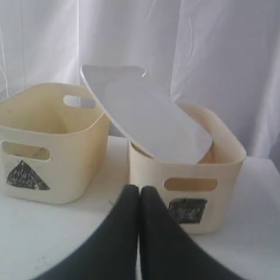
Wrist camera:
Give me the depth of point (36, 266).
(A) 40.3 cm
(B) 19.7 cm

A

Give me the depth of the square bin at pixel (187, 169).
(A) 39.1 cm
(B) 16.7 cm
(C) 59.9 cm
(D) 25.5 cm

A

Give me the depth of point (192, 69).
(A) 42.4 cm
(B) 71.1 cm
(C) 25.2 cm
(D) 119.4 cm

B

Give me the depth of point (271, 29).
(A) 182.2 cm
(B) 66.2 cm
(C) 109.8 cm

B

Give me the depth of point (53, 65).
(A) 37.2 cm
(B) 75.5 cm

B

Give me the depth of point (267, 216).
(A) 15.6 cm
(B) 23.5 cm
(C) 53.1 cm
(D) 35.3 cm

C

